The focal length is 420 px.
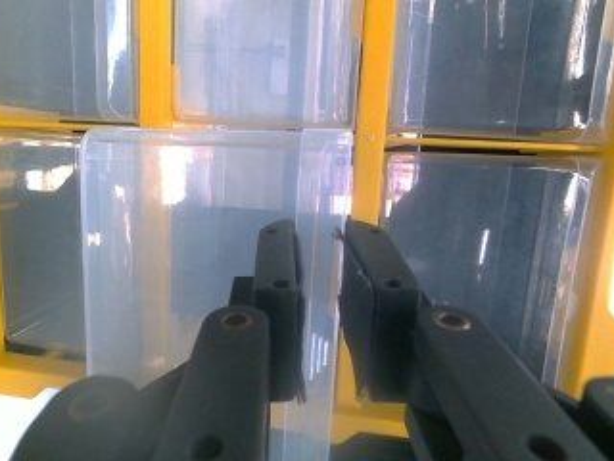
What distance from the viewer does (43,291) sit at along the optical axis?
0.213 metres

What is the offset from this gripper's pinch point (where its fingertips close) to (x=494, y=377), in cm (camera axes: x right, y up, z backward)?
(2.4, -1.5, 5.2)

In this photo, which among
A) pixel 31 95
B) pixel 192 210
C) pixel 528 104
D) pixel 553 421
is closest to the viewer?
pixel 553 421

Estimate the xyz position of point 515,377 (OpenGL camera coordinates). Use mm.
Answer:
(29, -21, -61)

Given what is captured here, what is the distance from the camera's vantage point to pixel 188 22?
17.8cm

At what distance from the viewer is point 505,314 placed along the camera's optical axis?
188 millimetres

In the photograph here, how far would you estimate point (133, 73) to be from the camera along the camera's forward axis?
17.6cm

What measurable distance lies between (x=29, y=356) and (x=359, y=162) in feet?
0.650

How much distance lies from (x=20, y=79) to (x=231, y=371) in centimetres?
20.4

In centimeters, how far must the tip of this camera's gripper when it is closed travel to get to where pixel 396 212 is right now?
8.0

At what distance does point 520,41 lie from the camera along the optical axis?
167 millimetres

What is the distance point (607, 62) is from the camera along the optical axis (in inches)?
6.37

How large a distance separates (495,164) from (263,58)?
0.350ft

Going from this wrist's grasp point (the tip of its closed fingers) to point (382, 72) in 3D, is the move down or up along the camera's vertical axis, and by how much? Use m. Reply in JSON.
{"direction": "up", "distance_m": 0.068}

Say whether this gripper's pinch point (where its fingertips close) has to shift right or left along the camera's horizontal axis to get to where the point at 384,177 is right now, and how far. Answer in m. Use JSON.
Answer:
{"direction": "right", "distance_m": 0.030}

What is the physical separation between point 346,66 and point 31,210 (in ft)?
0.556

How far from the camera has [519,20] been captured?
0.544ft

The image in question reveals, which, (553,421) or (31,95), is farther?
(31,95)

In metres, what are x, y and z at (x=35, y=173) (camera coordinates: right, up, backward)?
(-0.135, 0.028, -0.199)

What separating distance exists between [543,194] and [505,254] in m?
0.029

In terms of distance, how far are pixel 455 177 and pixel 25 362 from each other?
0.229 meters

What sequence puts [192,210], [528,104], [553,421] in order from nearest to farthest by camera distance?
[553,421] < [192,210] < [528,104]

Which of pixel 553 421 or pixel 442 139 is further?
pixel 442 139

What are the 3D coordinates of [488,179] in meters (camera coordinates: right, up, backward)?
(0.075, 0.021, -0.177)

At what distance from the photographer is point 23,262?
0.687 ft

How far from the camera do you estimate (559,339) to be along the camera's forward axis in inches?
7.15

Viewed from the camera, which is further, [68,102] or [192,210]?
[68,102]
